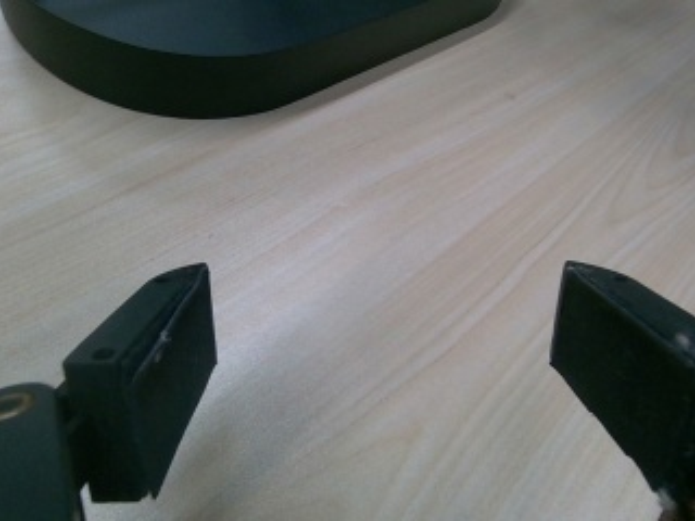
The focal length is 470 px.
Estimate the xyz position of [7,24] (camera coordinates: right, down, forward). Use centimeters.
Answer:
(-13.6, -9.4, 18.3)

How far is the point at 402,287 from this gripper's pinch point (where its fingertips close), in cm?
5.5

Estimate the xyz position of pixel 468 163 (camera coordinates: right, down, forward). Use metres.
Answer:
(0.053, -0.043, 0.208)

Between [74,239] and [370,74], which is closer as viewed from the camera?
[74,239]

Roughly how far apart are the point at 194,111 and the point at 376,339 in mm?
111

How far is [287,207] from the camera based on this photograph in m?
0.17

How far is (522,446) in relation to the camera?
147 millimetres

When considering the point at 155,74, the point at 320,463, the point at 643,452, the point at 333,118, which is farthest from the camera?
the point at 333,118

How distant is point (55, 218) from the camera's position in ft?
0.48

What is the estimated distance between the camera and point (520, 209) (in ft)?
0.66

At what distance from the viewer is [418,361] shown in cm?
15.3

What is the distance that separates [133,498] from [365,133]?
0.549 ft

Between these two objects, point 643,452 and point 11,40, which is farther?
point 11,40

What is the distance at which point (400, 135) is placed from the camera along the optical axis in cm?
20.7

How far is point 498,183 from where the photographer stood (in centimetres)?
20.7

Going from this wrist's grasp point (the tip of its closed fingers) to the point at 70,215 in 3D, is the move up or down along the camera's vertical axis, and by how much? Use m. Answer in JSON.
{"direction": "up", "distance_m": 0.021}

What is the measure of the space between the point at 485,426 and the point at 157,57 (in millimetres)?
162

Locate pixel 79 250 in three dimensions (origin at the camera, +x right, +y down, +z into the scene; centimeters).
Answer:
(-8.3, -0.3, 14.4)

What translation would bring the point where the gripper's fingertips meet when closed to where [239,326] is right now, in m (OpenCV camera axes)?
(-0.041, 0.014, 0.032)

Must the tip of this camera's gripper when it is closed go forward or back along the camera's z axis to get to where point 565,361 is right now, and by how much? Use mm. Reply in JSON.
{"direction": "back", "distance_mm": 18}

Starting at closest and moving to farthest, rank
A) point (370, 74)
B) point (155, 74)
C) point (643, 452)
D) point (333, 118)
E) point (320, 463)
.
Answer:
point (643, 452)
point (320, 463)
point (155, 74)
point (333, 118)
point (370, 74)

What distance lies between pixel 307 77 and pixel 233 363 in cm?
12.2

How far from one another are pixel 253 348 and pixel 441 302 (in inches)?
2.67

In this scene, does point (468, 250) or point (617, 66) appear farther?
point (617, 66)

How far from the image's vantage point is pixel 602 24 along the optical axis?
12.37 inches

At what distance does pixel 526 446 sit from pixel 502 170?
0.12 metres

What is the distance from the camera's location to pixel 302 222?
0.558ft
